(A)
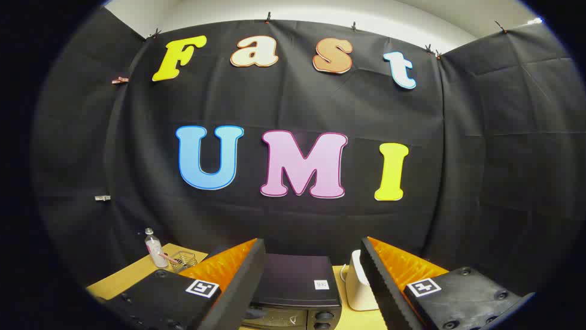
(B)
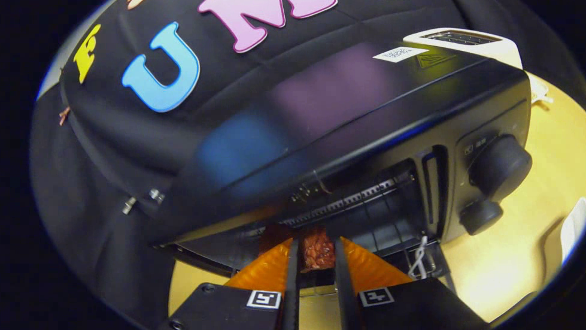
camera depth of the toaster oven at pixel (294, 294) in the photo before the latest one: 31.0 centimeters.
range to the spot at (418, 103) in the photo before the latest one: 83.6 centimeters.
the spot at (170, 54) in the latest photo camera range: 46.4 centimeters.
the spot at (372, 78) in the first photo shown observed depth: 83.5 centimeters.
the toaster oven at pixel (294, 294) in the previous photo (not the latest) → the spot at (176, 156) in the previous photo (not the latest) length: 82.8 centimeters.
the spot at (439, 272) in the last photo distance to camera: 11.7 centimeters.
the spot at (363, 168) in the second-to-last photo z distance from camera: 81.0 centimeters.
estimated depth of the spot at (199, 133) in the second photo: 67.2 centimeters.
